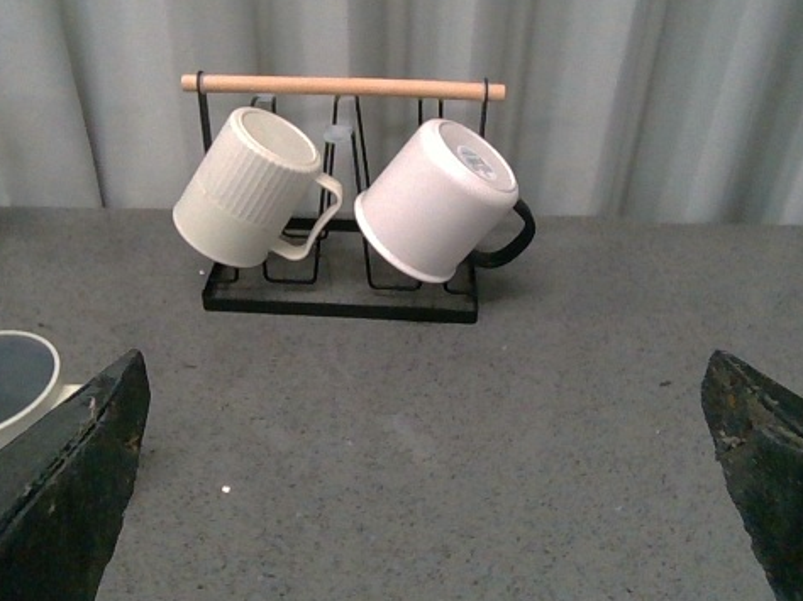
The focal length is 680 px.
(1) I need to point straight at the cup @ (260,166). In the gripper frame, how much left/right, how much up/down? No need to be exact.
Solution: To line the gripper up with the cup @ (260,166) in its own frame, it should move 0.08 meters left and 0.13 meters down.
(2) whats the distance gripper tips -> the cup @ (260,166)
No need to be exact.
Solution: The separation between the fingertips and the cup @ (260,166) measures 0.38 meters.
